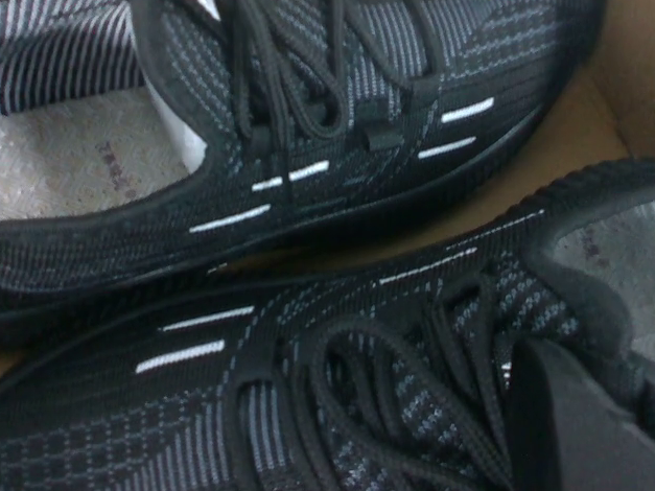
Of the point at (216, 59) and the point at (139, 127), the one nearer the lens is the point at (216, 59).
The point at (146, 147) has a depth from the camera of 0.221 m.
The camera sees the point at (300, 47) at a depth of 0.168 m.
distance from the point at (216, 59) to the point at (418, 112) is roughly 0.071 m
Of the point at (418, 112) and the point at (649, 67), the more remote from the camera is the point at (649, 67).
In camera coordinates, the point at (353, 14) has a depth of 0.185 m.
